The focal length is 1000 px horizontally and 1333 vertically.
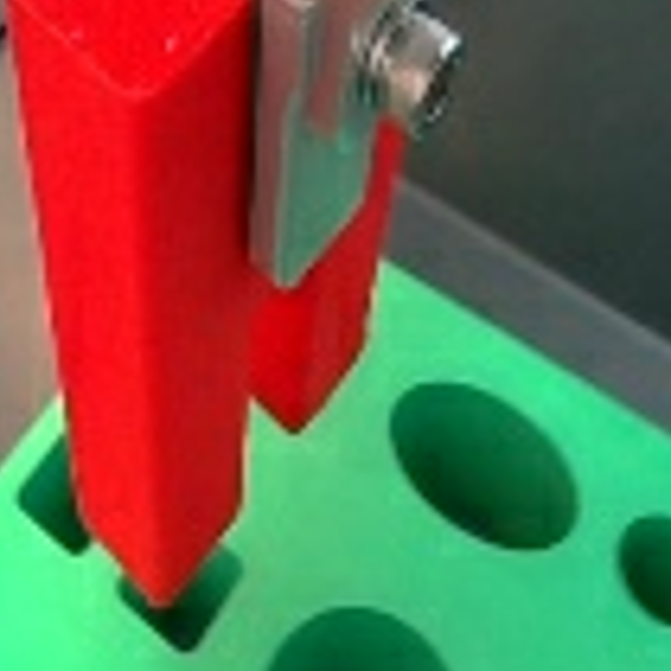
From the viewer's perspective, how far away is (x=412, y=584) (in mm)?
275

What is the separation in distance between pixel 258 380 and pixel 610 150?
8.59 inches

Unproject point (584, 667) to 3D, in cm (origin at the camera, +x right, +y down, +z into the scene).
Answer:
(6.2, 6.4, 26.7)

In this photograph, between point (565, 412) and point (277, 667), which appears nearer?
point (277, 667)

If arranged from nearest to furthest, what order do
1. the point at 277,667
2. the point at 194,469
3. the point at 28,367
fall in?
1. the point at 194,469
2. the point at 277,667
3. the point at 28,367

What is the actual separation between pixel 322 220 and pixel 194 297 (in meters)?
0.019

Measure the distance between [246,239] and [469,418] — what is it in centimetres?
18.5

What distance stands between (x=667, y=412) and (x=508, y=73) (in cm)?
10.8

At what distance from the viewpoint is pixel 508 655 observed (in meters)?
0.267

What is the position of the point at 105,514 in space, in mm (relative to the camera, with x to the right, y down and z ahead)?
(-42, 25, 179)

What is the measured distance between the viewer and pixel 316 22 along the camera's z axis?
0.114 m

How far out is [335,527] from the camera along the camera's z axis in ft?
0.927

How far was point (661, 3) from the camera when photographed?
0.350m

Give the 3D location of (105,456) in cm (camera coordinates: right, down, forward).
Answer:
(-3.9, 1.5, 16.5)

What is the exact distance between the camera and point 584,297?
40.1 cm

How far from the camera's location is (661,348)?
0.390 meters

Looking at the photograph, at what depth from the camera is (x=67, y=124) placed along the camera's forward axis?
0.120m

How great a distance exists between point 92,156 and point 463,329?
0.215m

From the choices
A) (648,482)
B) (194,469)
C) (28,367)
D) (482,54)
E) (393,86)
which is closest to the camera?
(393,86)

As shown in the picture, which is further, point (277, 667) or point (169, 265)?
point (277, 667)

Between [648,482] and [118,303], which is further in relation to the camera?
[648,482]

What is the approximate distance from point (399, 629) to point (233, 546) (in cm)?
4.8

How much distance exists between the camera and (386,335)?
12.57 inches
